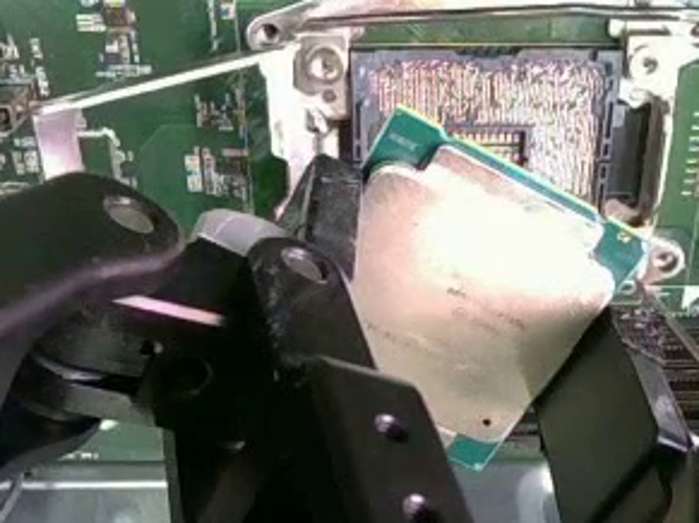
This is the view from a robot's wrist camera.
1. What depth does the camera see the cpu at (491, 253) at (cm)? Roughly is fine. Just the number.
14
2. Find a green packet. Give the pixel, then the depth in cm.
no green packet in view
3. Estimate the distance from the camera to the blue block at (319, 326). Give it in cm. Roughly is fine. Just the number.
no blue block visible
